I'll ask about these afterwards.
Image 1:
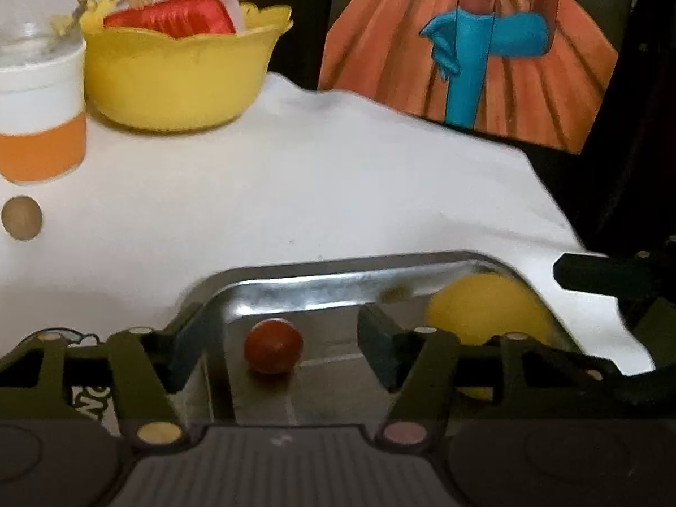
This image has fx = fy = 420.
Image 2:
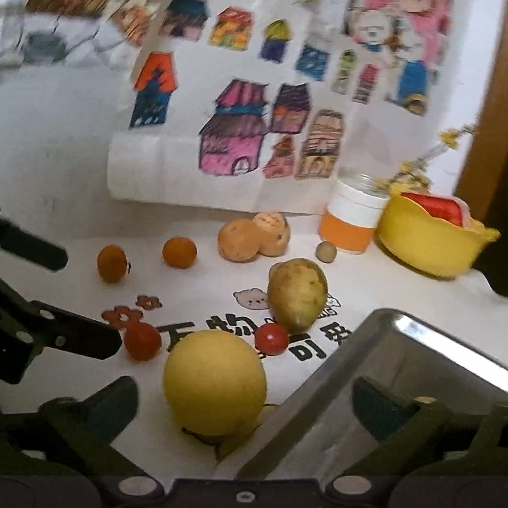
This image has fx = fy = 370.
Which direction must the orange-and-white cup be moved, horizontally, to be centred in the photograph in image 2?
Left
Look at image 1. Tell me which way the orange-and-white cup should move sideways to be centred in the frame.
Right
